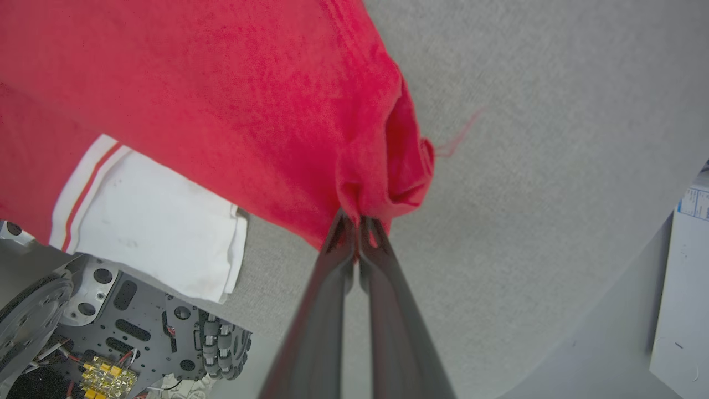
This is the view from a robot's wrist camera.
Compared to the point at x=338, y=97, how much farther from the lens is the point at x=604, y=189, in centimetres? Number only. Answer: 5.5
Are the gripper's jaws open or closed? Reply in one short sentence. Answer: The gripper's jaws are closed.
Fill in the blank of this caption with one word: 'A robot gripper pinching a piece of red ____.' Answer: Fabric
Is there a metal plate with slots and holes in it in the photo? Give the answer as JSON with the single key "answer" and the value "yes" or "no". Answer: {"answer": "yes"}
